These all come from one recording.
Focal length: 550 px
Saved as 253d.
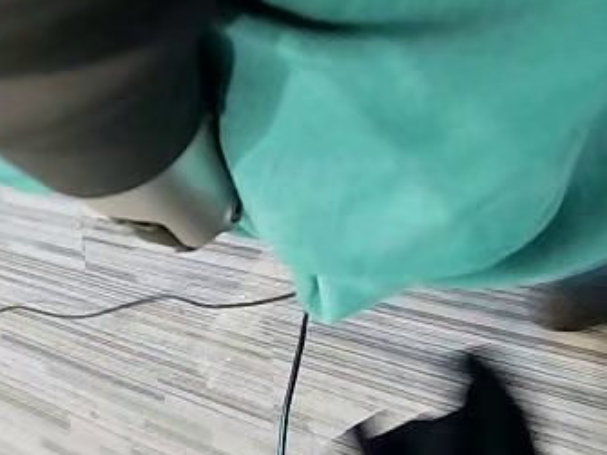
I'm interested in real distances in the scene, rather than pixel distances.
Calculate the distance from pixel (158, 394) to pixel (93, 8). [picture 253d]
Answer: ~1214 mm
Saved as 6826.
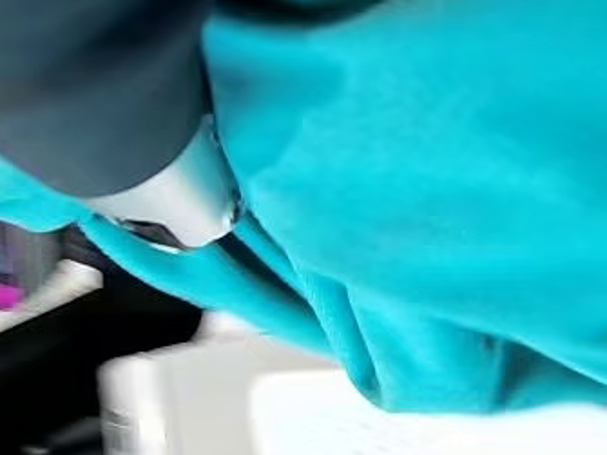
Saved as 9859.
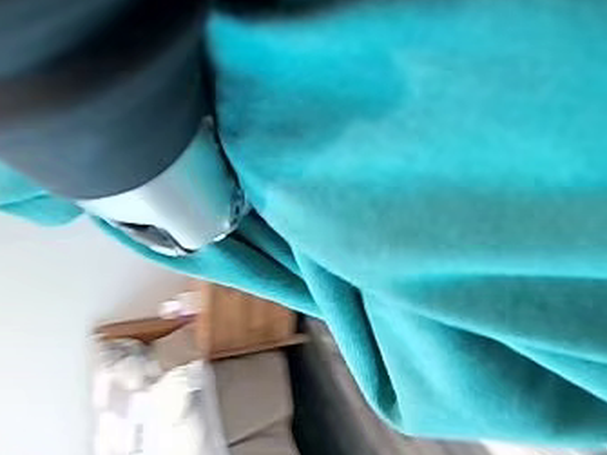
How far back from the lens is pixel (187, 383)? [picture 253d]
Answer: ~1138 mm
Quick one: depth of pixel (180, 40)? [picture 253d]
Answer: ~78 mm
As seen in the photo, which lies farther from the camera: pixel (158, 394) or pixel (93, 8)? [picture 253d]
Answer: pixel (158, 394)
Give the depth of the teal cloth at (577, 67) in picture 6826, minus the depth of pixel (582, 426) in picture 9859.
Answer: -30 mm
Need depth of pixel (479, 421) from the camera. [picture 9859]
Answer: ~105 mm
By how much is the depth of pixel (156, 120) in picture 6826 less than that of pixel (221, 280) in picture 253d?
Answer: 950 mm
